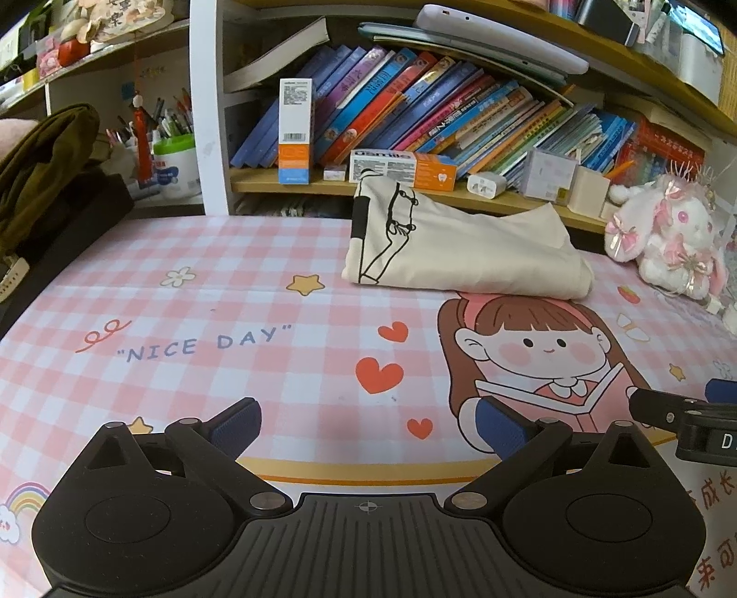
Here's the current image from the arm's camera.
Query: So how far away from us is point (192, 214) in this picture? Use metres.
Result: 0.497 meters
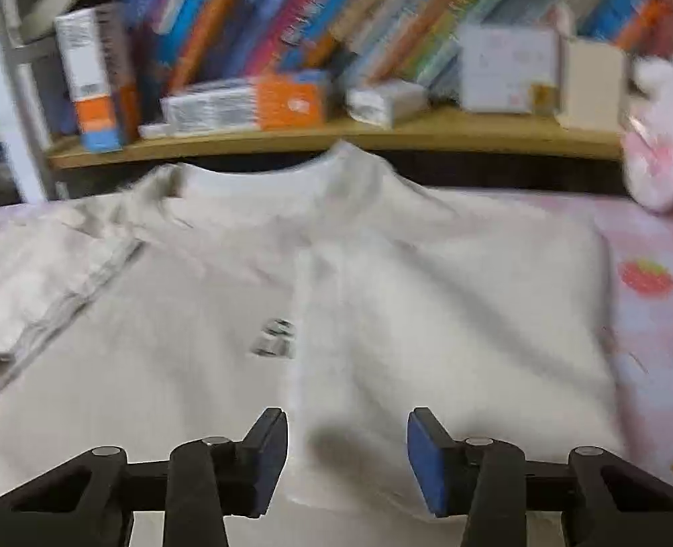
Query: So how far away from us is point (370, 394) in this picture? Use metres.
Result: 0.211 meters
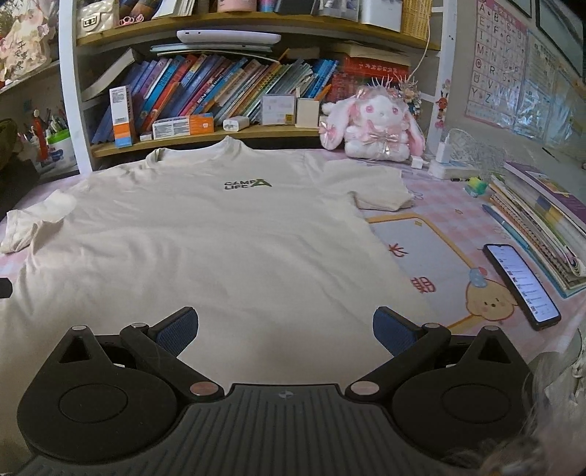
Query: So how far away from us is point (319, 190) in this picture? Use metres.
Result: 0.433 meters
